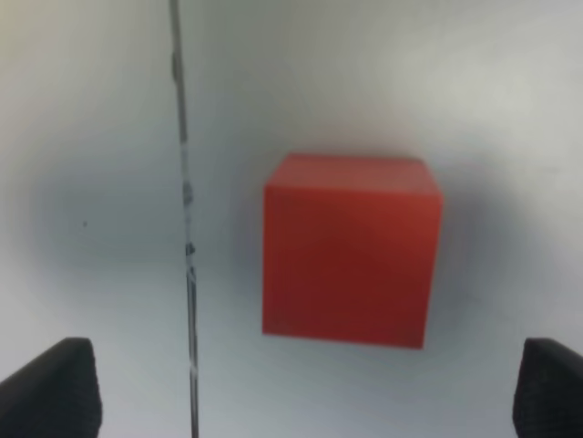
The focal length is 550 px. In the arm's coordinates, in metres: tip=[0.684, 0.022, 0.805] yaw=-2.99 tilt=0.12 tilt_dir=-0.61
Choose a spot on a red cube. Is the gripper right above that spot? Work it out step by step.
Red cube: pixel (351, 251)
Going straight down, the gripper lands at: (314, 333)
Offset right in the picture ≈ 0.009 m
Offset up in the picture ≈ 0.021 m
Picture right, in the arm's axes = (cos(yaw), sin(yaw)) = (cos(-2.99), sin(-2.99)) = (-0.989, -0.151)
Picture up, in the arm's axes = (-sin(yaw), cos(yaw)) = (0.151, -0.989)
Move = offset right · picture right + offset up · picture up = 0.009 · (-0.989, -0.151) + 0.021 · (0.151, -0.989) = (-0.006, -0.022) m
Target = tip + move = (0.684, 0.022) + (-0.006, -0.022) = (0.678, 0.000) m
Distance to move = √((-0.006)² + (-0.022)²) = 0.023 m
Lined up (within 0.02 m)? 0.023 ≥ 0.02, so no
